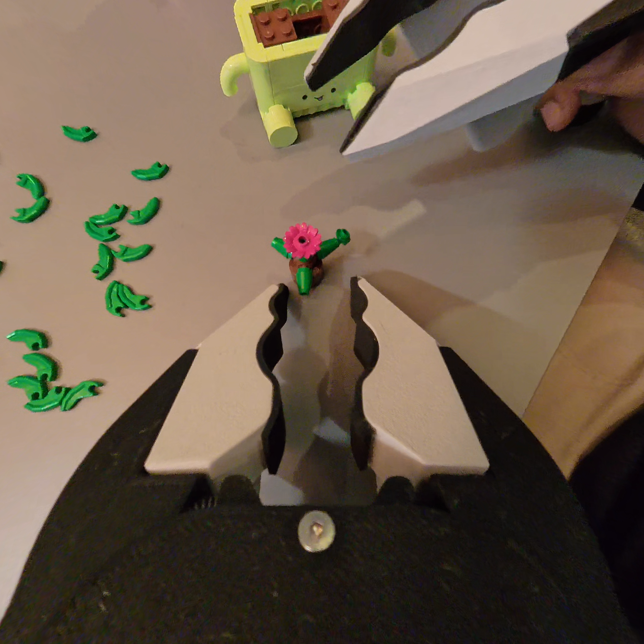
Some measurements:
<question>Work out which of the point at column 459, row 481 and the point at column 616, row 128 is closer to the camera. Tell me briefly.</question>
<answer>Closer: the point at column 459, row 481</answer>
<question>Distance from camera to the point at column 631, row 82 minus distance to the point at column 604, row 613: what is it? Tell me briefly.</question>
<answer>6.3 cm, approximately.</answer>
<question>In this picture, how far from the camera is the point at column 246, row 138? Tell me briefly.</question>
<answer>17.6 cm or so.</answer>
